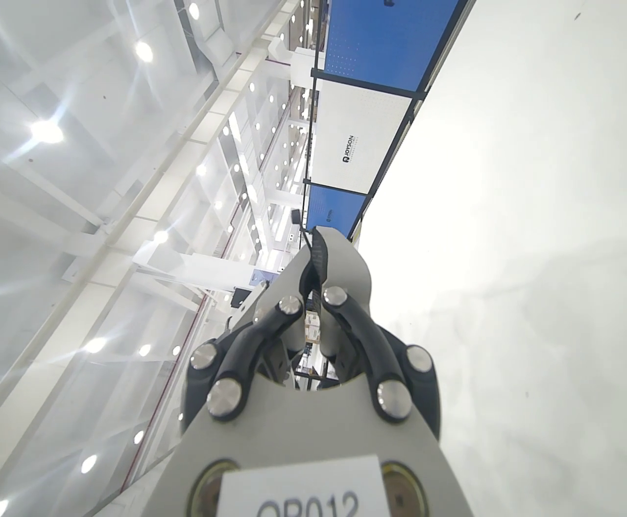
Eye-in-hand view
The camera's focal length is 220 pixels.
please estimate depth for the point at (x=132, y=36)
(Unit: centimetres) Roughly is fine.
280 centimetres
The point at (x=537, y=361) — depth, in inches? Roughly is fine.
5 inches
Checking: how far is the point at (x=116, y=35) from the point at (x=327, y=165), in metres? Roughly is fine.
3.09 metres
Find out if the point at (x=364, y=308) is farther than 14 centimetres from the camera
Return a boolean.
False
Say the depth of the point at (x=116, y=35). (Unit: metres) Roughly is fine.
2.63 metres
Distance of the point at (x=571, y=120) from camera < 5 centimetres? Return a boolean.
False
